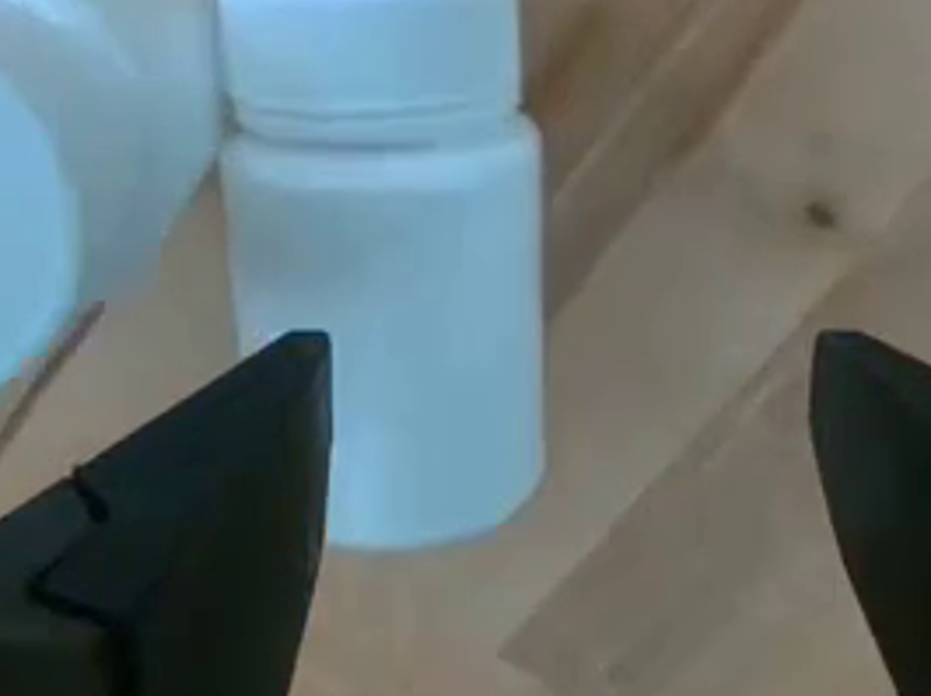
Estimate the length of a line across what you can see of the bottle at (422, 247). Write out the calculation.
Real span ≈ 3.7 cm
Endpoints: (232, 256), (536, 242)
Apparent span = √((536 − 232)² + (256 − 242)²) = 304 px
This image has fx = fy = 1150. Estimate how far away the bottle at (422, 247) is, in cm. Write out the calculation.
Depth = focal length × real span / apparent span = 1150 × 3.7 / 304 = 14.0 cm
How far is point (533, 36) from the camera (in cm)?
16.2
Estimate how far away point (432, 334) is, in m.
0.14
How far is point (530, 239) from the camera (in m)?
0.14
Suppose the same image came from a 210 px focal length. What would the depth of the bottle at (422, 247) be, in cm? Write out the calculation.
Depth = focal length × real span / apparent span = 210 × 3.7 / 304 = 2.6 cm
